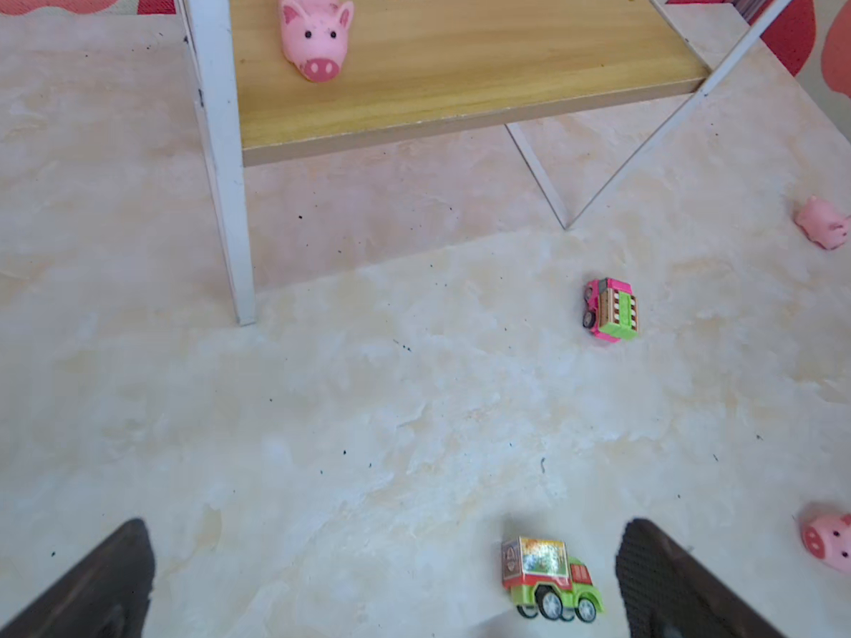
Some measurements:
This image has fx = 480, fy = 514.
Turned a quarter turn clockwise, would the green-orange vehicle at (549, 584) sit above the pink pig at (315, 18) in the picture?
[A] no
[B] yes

[A] no

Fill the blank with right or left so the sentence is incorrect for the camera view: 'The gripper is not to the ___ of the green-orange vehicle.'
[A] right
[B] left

[B] left

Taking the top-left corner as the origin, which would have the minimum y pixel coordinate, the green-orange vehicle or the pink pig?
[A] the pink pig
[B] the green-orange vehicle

[A] the pink pig

